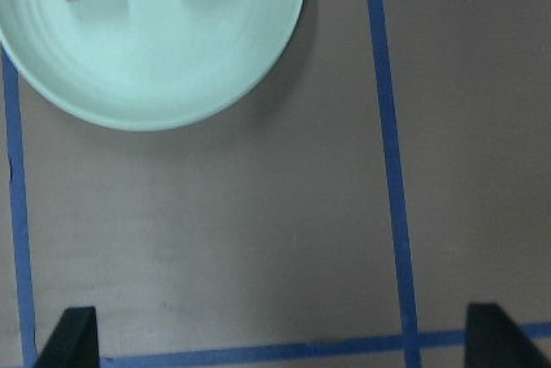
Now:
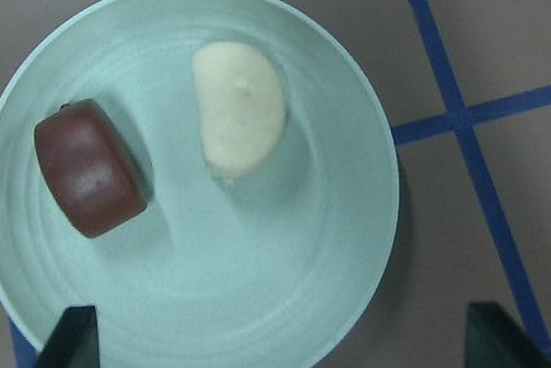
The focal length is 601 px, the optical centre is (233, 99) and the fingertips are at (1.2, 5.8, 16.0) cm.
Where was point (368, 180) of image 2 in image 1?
out of view
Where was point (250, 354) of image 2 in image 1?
[172, 101]
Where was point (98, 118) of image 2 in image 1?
out of view
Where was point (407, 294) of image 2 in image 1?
[298, 88]
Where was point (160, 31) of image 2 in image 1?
out of view
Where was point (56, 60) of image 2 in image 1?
out of view
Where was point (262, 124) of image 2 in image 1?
out of view
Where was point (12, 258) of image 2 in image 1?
[8, 4]
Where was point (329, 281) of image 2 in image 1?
[239, 62]
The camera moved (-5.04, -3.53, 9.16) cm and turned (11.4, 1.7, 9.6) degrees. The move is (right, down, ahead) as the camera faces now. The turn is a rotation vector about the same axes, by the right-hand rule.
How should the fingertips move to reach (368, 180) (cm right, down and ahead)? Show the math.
Match in image 1: out of view, so can't triangulate
Depth ≈ 29.1 cm
Right of the camera = (x - centre x) * depth / focal length = (368 - 233) * 29.1 / 601 = 6.5 cm
Down from the camera = (y - centre y) * depth / focal length = (180 - 99) * 29.1 / 601 = 3.9 cm
From the fingertips = (right, down, depth) - fingertips = (6.5, 3.9, 29.1) - (1.2, 5.8, 16.0) = (5.3, -1.9, 13.1) cm
Between the fingers? no
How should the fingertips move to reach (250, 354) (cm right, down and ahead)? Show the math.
Match in image 1: (172, 101)
Lens distortion: small
Corrected for the turn = (172, 101) rotated by (-11.4, -1.7, -9.6) degrees = (164, 234)
Disparity in y = 234 - 354 = -120 px
Pixels from centre = 234 - 99 = 135 px
Depth = (focal length * move down - pixels from centre * move ahead) / disparity = (601 * (-3.53) - 135 * 9.16) / (-120) = (-2121.53 - 1236.6) / (-120) = -3358.13 / (-120) = 28.0 cm
Right of the camera = (x - centre x) * depth / focal length = (250 - 233) * 28.0 / 601 = 0.8 cm
Down from the camera = (y - centre y) * depth / focal length = (354 - 99) * 28.0 / 601 = 11.9 cm
From the fingertips = (right, down, depth) - fingertips = (0.8, 11.9, 28.0) - (1.2, 5.8, 16.0) = (-0.4, 6.1, 12.0) cm
Between the fingers? no
